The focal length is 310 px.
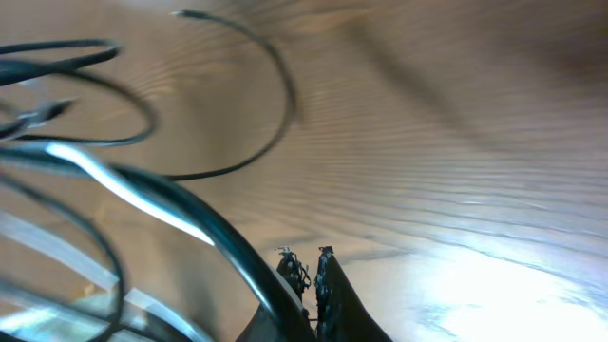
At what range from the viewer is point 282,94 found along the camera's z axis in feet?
0.982

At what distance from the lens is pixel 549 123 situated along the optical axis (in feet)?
0.523

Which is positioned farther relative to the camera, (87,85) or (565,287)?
(87,85)

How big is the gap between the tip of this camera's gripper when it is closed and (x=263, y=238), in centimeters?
25.1

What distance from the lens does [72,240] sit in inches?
31.63

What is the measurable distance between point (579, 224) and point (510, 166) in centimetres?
4.1

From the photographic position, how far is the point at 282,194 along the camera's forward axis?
1.019 ft

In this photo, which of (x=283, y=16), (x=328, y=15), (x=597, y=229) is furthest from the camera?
(x=283, y=16)

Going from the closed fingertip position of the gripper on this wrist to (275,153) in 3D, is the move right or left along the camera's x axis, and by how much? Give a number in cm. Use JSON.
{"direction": "left", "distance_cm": 2.5}

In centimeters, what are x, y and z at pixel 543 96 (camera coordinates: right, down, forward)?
(12.7, -3.8, 16.0)

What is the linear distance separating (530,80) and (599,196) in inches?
2.61

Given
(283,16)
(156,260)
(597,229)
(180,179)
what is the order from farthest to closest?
1. (156,260)
2. (180,179)
3. (283,16)
4. (597,229)

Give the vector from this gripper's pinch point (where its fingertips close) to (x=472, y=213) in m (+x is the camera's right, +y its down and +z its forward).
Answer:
(0.106, -0.008, 0.094)

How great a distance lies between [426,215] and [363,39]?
0.137m

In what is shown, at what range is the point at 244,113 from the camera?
346mm

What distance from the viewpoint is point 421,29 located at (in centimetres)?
20.2

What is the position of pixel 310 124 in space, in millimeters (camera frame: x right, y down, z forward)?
(8, -40, 277)

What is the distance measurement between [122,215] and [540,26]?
0.787 m

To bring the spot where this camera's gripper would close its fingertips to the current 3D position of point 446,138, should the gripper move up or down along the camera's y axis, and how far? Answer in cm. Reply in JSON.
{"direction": "up", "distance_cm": 5.5}

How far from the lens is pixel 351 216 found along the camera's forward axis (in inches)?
9.98

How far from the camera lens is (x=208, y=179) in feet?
1.359

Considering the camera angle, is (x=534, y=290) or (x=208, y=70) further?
(x=208, y=70)

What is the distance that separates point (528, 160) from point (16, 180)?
0.972m

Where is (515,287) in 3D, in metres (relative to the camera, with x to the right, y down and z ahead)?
(0.123, 0.068, 0.175)

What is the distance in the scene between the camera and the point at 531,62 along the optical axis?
16.2 cm

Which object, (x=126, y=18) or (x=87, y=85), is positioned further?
(x=87, y=85)

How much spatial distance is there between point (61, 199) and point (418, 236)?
0.900m
